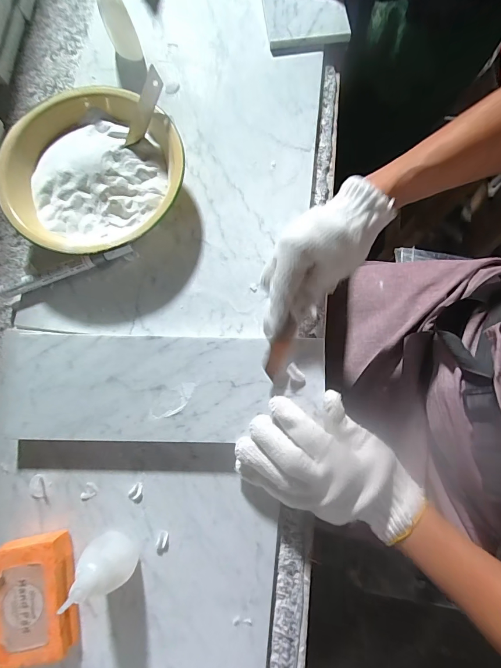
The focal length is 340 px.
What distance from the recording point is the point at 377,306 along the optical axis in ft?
1.454

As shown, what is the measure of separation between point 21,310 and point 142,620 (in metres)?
0.340

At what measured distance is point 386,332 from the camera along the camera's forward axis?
423 mm

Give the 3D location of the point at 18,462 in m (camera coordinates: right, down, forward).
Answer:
(-0.235, 0.131, 0.356)

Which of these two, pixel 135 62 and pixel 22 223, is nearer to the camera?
pixel 22 223

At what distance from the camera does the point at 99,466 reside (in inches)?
13.68

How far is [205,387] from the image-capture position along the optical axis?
335 mm

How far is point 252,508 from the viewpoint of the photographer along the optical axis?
332mm

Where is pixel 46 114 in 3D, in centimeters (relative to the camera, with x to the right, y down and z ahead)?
(-22.2, -24.0, 38.9)

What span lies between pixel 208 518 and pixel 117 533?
8.9 centimetres

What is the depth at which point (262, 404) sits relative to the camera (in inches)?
12.83

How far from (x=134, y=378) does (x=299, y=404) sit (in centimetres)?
16.5

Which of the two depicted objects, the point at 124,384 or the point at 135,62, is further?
the point at 135,62

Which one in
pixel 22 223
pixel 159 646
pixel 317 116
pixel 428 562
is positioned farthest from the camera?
pixel 317 116

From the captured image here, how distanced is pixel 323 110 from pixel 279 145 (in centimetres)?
8.3

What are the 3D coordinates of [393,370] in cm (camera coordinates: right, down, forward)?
(17.7, 4.5, 41.5)

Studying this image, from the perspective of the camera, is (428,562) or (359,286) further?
(359,286)

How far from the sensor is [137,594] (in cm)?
32.3

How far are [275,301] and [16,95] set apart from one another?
1.549 ft

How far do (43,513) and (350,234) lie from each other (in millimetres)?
393

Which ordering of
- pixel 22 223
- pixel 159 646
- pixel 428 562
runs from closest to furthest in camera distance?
pixel 428 562 < pixel 159 646 < pixel 22 223

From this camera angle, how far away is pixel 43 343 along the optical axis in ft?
1.159

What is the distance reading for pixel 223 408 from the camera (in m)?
0.329
